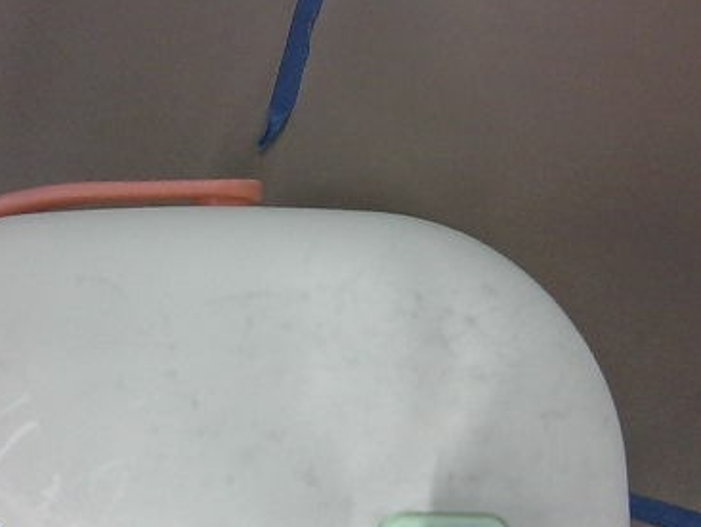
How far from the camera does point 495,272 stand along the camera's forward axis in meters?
0.183

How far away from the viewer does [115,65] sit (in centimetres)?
36.8

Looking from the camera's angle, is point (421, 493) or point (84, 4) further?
point (84, 4)

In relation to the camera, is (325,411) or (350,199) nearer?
(325,411)

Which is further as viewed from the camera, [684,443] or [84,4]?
[84,4]

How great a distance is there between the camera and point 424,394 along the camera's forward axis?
171 millimetres

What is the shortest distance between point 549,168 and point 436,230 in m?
0.171

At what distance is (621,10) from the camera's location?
13.57 inches

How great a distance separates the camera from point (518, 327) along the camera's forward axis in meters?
0.175

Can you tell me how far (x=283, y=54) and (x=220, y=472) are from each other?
0.740 ft

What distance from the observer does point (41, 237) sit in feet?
0.622

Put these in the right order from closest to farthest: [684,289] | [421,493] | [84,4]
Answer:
[421,493] → [684,289] → [84,4]

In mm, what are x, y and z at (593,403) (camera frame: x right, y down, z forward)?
(49, 28, 177)

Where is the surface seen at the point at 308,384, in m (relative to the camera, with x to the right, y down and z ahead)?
(-0.008, 0.024, 0.173)

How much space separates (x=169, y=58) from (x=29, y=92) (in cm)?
6.2

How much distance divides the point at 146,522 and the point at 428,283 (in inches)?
2.90

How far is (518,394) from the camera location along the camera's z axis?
172 millimetres

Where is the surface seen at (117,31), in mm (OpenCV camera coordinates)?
(-97, -97, 368)

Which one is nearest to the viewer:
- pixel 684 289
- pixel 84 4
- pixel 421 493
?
pixel 421 493

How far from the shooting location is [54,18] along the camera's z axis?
1.216ft

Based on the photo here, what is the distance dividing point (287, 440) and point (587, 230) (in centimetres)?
21.0

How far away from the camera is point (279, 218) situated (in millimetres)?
190
